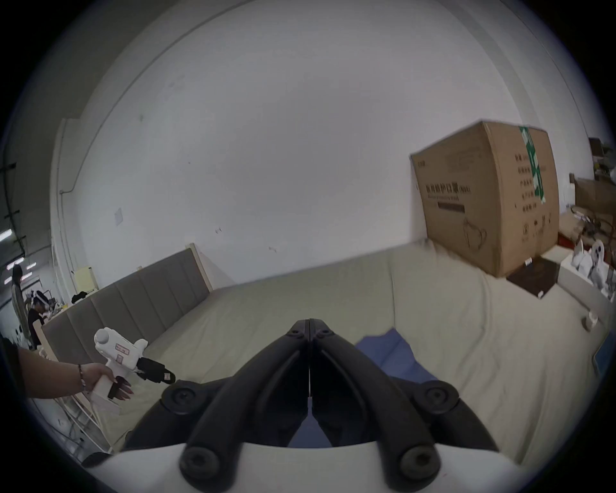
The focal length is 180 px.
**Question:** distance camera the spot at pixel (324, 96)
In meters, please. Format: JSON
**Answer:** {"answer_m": 0.823}

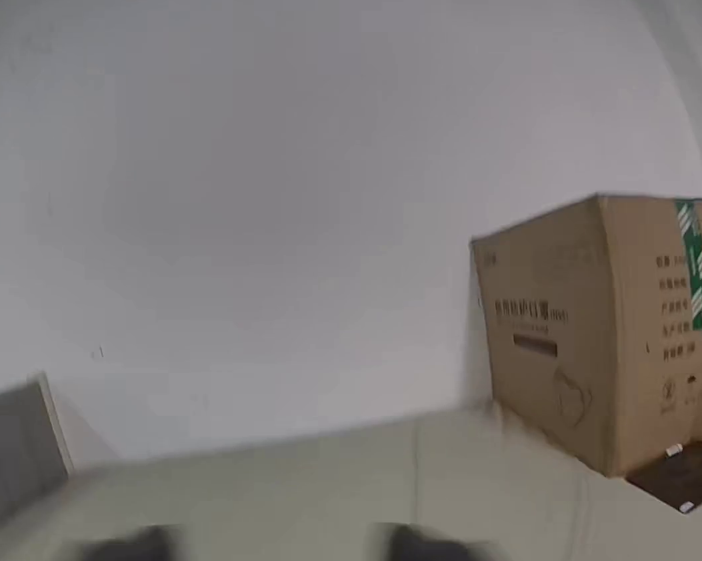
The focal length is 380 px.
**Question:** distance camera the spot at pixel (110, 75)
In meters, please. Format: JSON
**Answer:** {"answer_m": 1.119}

